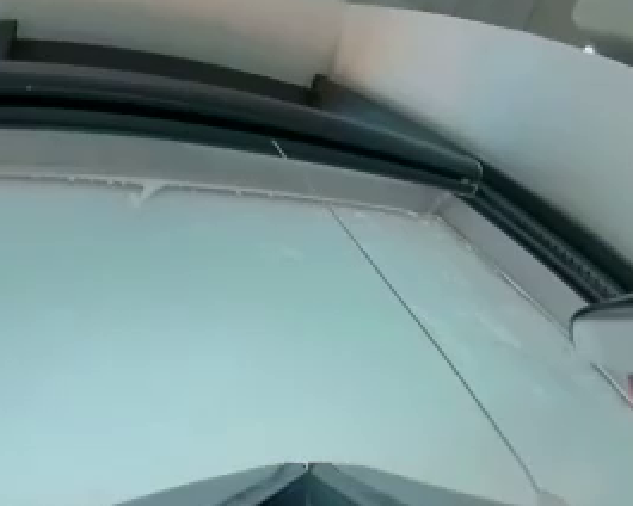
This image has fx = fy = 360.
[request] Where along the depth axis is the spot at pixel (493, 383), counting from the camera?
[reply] The spot at pixel (493, 383) sits about 283 mm away.
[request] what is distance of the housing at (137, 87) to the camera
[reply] The depth is 315 mm.
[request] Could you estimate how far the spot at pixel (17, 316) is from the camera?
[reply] The spot at pixel (17, 316) sits about 181 mm away.
